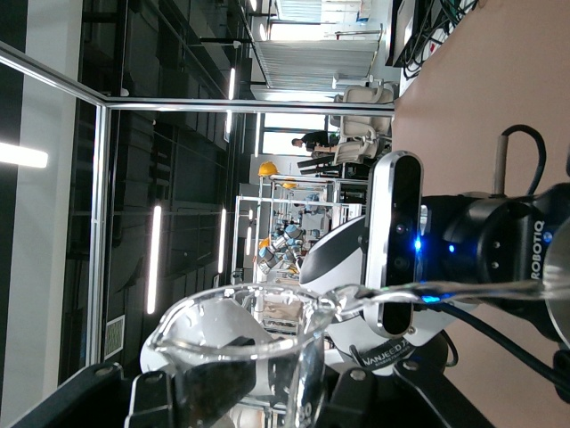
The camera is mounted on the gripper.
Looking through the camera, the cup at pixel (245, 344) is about twelve centimetres away.
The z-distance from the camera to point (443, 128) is seventy-six centimetres.
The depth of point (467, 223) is eighteen centimetres.
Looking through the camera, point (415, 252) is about eighteen centimetres away.
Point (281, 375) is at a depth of eleven centimetres.
